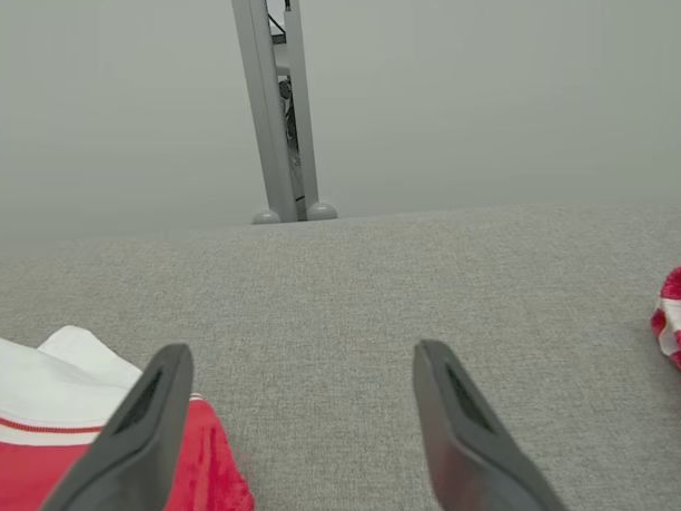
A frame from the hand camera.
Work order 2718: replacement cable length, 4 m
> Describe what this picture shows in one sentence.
Two gripper fingers reach over a grey textured surface with red and white items at its left and right sides, and grey metal posts stand against a pale background behind it.
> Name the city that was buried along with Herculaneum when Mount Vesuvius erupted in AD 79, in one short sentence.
The city was Pompeii.
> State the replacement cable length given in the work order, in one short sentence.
The replacement cable length is 4 m.
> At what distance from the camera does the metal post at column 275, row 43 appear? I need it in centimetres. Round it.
64 cm
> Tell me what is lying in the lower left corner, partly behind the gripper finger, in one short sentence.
It is a piece of red and white fabric.
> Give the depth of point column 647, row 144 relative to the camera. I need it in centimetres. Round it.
69 cm
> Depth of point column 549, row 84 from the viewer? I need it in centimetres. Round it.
66 cm
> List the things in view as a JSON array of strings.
["red and white fabric at left", "red and white item at right edge", "grey textured surface", "grey metal posts", "dark cables", "pale plain background", "two gripper fingers"]
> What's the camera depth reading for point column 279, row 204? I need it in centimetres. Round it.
73 cm
